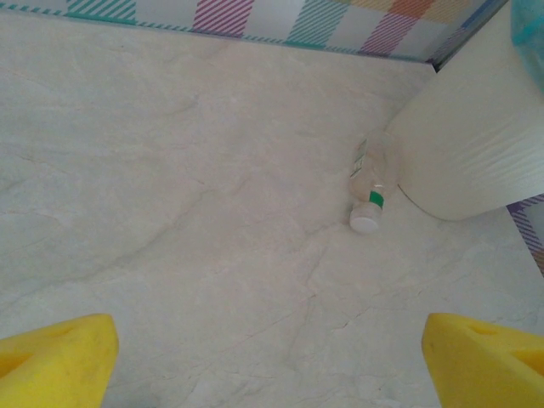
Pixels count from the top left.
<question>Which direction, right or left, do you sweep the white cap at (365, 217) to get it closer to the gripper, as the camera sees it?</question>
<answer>left</answer>
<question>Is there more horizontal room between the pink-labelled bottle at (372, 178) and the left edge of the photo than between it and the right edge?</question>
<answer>yes</answer>
